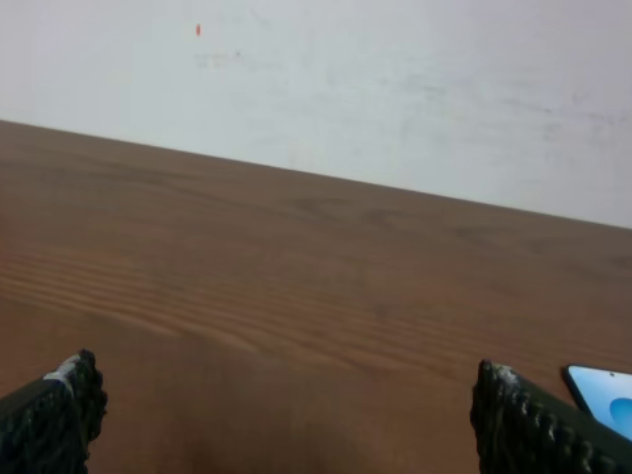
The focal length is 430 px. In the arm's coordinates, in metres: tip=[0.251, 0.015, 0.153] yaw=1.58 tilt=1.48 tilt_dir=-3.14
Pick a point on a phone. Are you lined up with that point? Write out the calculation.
Phone: pixel (626, 400)
Spot straight below the gripper: below the image
Offset right in the image ≈ 0.270 m
Offset up in the image ≈ 0.144 m
Image right, in the arm's axes = (cos(yaw), sin(yaw)) = (cos(1.58), sin(1.58)) = (-0.009, 1.000)
Image up, in the arm's axes = (-sin(yaw), cos(yaw)) = (-1.000, -0.009)
Move = offset right * image right + offset up * image up = 0.270 * (-0.009, 1.000) + 0.144 * (-1.000, -0.009) = (-0.146, 0.269) m
New position = tip + move = (0.251, 0.015) + (-0.146, 0.269) = (0.105, 0.284) m
Length of the move = sqrt((-0.146)^2 + 0.269^2) = 0.306 m
Lined up (within 0.02 m)? 0.306 >= 0.02, so no
